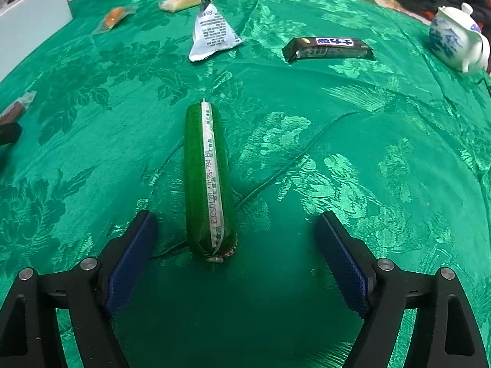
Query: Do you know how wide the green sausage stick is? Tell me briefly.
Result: About 2.2 cm, judging by the image.
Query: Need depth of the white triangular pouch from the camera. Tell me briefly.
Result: The depth is 19.8 cm.
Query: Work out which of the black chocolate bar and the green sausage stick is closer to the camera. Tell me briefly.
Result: The green sausage stick is closer.
